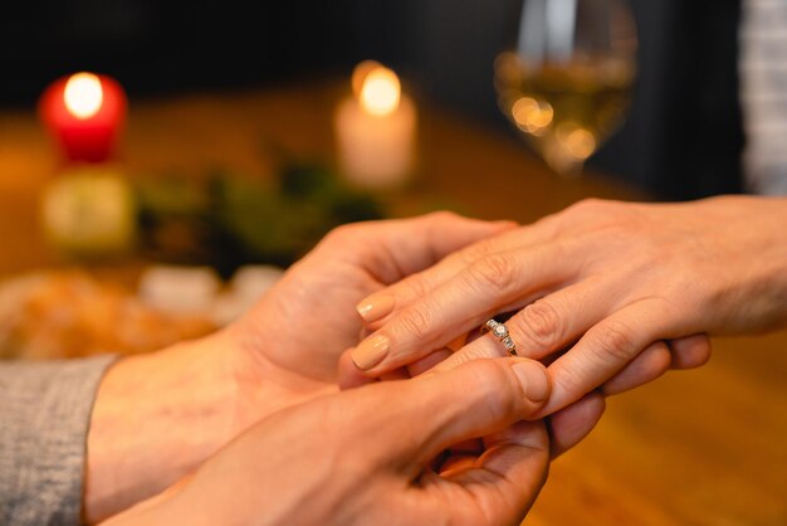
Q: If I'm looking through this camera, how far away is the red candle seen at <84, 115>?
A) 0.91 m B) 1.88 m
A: A
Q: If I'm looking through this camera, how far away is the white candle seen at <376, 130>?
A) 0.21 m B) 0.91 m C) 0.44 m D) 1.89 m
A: B
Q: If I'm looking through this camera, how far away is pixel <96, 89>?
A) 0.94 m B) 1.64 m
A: A
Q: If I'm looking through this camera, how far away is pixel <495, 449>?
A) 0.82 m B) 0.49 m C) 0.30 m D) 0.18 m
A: B
